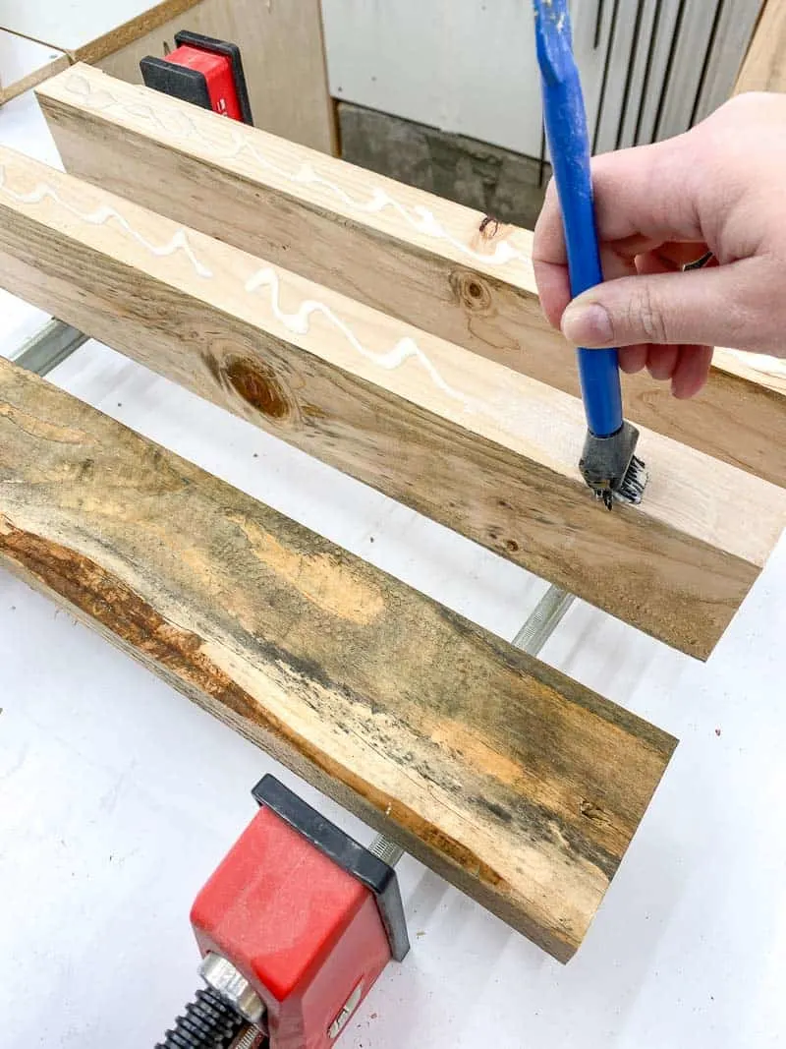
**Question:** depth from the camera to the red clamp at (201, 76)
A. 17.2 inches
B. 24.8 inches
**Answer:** B. 24.8 inches

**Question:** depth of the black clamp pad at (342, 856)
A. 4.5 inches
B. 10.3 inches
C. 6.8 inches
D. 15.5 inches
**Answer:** D. 15.5 inches

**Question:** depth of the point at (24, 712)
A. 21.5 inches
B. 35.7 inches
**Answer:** A. 21.5 inches

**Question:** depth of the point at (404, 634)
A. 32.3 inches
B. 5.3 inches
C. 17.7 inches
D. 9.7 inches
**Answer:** C. 17.7 inches

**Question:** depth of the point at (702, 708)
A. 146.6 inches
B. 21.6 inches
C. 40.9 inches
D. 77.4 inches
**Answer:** B. 21.6 inches

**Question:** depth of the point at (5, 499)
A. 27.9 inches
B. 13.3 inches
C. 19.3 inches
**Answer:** C. 19.3 inches

